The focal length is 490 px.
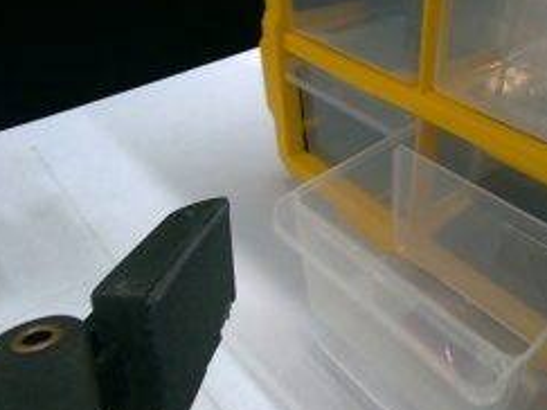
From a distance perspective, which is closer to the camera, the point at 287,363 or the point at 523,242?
the point at 523,242

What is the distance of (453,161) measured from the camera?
25.0 centimetres

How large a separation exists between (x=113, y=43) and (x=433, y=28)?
722 mm

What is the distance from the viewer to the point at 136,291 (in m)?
0.070

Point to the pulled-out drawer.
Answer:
(419, 275)

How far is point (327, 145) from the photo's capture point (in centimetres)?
35.4

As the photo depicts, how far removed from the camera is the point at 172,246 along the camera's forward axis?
0.271ft

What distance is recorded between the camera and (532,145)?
19.7 cm

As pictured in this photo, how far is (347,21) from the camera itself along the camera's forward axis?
273 mm

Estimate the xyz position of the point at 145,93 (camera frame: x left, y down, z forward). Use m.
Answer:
(0.132, -0.117, 0.544)

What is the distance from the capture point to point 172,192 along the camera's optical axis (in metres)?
0.405

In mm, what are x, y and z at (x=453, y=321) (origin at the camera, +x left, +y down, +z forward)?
(-59, 38, 153)

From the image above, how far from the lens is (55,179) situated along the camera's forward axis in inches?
17.18

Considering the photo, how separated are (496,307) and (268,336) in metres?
0.128

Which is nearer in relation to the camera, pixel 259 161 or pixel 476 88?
pixel 476 88

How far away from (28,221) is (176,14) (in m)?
0.603

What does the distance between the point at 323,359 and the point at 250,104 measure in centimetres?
30.5

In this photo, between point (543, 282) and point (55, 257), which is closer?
point (543, 282)
